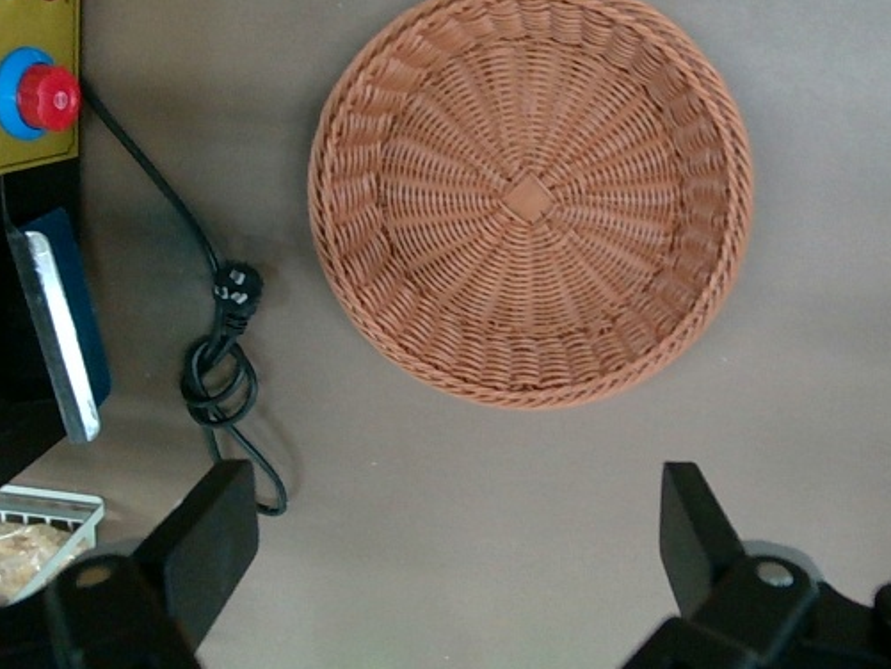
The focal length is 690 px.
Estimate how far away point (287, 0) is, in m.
0.477
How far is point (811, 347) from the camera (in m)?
0.533
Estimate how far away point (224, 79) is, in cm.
49.3
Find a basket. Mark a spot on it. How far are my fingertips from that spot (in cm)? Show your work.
Where the fingertips would meet: at (464, 472), depth ≈ 16.3 cm
Basket: at (532, 162), depth ≈ 48.3 cm
Ahead = object depth − fingertip depth = 48.3 − 16.3 = 32.0 cm
Right of the fingertips ≈ 2.4 cm
Down from the fingertips ≈ -11.4 cm
Straight-line distance = √(ahead² + right² + down²) = √(32.0² + 2.4² + (-11.4)²) = 34.1 cm
